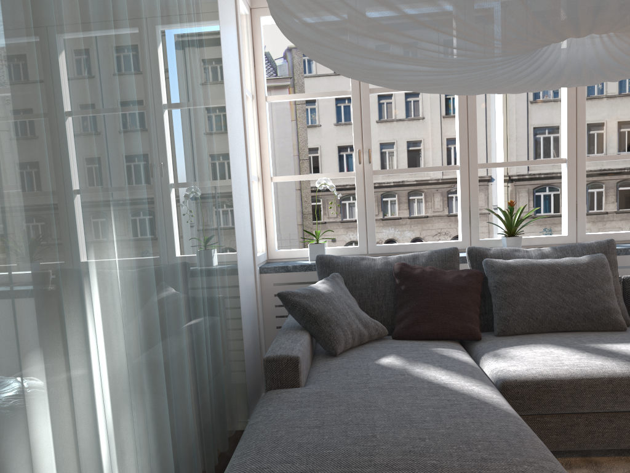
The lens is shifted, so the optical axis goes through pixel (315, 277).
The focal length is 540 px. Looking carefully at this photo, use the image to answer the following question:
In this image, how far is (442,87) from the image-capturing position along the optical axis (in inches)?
59.7

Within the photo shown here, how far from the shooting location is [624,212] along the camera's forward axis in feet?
152

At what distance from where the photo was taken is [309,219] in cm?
6041

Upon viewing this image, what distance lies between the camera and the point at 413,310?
2865 millimetres

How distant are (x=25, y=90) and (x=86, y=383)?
608 millimetres

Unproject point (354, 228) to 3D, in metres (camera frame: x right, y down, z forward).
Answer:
(4.37, -5.35, 59.91)

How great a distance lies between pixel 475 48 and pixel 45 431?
1.15m

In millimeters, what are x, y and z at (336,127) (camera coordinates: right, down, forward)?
(2314, -16363, 59302)

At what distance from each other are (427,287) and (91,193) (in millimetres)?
1997

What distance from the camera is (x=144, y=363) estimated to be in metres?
1.53

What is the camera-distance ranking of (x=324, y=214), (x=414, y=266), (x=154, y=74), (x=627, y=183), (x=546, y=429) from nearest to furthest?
(x=154, y=74)
(x=546, y=429)
(x=414, y=266)
(x=627, y=183)
(x=324, y=214)

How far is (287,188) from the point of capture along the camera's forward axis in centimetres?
6071

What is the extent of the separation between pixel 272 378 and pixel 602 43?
1593mm

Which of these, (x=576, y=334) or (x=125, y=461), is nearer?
(x=125, y=461)

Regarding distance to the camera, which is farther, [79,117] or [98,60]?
[98,60]

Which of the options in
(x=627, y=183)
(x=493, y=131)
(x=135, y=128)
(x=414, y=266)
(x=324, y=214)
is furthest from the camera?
(x=324, y=214)

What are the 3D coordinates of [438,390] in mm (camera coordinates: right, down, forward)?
(463, 422, 2031)

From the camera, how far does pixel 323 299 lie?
8.98ft

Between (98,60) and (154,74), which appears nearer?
(98,60)

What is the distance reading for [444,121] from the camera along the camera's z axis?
5515 centimetres

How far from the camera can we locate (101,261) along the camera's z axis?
1293mm

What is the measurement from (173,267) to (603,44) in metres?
1.38

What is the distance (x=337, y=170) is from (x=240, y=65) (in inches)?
2278
